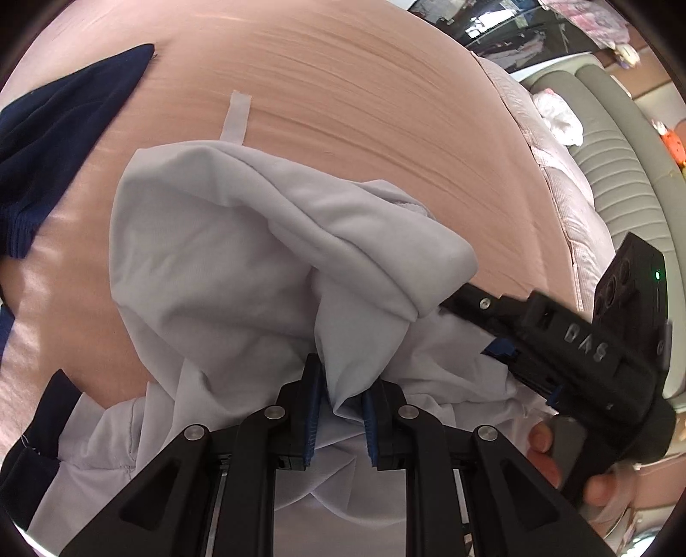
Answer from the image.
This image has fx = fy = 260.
I want to know how far point (506, 236) is from the camera. Use m. No need to be exact.

0.22 m.

I want to know how far point (236, 115) is from the camera. Use m. No need to be exact.

0.12 m.

I want to know how far the peach bed sheet at (365, 107) is from the camera. Use m. No need to be exact.

0.17 m.

I want to know how far the white strip at (236, 116) is from the camera. Use m. No need to be exact.

0.12 m.

I want to know how far the pale grey garment at (223, 257) is from the camera. Use m. No need to be exact.

0.10 m.

I want to know how far point (265, 411) is from the camera. Use m. No need to be exact.

0.07 m.

0.06 m: is point (346, 173) farther than that from the camera? Reply YES or NO.

YES.

please estimate depth for point (196, 402)
Use m. No need to be exact.

0.09 m.

